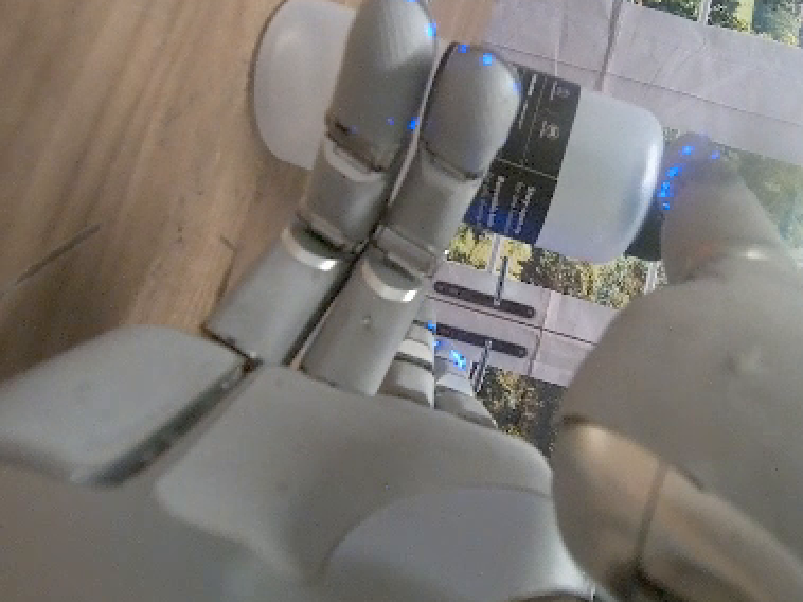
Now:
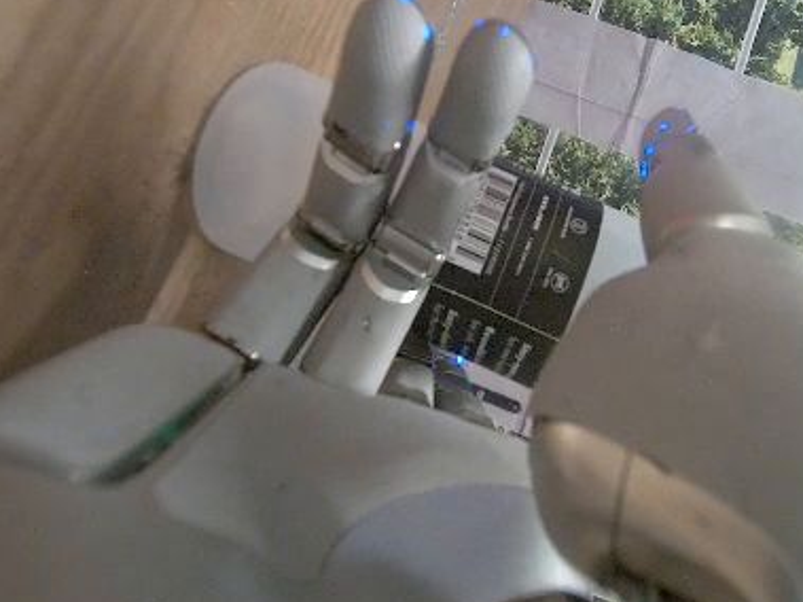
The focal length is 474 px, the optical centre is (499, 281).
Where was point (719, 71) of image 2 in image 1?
[683, 23]
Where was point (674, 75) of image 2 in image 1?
[642, 31]
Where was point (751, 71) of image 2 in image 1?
[712, 20]
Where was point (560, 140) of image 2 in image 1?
hidden
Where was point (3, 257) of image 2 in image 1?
[154, 117]
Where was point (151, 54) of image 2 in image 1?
out of view
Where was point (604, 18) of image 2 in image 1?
out of view
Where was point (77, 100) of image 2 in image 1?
[194, 2]
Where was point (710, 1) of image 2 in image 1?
out of view
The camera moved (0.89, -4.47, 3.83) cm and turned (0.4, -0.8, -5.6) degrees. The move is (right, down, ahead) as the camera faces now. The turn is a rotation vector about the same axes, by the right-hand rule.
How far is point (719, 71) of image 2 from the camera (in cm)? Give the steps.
Match in image 1: (683, 23)
Lens distortion: small, but non-square pixels can throw off triangulation
Depth ≈ 59.4 cm
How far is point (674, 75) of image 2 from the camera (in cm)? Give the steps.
Match in image 1: (642, 31)
Lens distortion: small, but non-square pixels can throw off triangulation
Depth ≈ 59.2 cm
